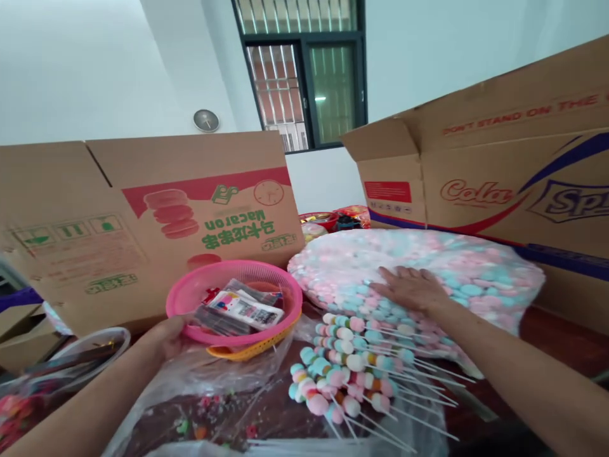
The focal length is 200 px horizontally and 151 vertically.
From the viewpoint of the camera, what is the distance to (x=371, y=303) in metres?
0.438

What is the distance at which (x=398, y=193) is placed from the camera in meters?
0.759

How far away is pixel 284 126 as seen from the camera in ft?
7.077

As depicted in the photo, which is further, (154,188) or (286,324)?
(154,188)

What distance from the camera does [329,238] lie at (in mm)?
755

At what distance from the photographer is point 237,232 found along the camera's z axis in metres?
0.601

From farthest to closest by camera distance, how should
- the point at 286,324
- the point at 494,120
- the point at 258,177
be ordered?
the point at 258,177, the point at 494,120, the point at 286,324

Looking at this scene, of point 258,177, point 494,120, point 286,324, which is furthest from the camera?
point 258,177

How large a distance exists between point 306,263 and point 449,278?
12.64 inches

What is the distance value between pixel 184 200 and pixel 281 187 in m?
0.291

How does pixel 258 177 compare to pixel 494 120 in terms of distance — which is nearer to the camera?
pixel 494 120

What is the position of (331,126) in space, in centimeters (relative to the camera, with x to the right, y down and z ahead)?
(27.0, -144.0, 224.2)

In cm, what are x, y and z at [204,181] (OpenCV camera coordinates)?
(-26.9, -16.9, 51.1)

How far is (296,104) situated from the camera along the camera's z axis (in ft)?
6.888

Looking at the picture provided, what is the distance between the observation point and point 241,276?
57.9cm

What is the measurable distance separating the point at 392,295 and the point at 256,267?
0.339 meters

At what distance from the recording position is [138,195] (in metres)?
0.426

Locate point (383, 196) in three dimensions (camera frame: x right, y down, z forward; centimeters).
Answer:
(29.4, -16.2, 82.7)

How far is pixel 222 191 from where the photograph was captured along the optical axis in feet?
1.784

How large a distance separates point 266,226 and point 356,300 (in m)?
0.375

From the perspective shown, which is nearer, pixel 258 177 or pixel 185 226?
pixel 185 226

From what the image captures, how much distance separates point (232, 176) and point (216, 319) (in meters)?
0.476

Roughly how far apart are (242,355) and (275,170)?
2.007ft
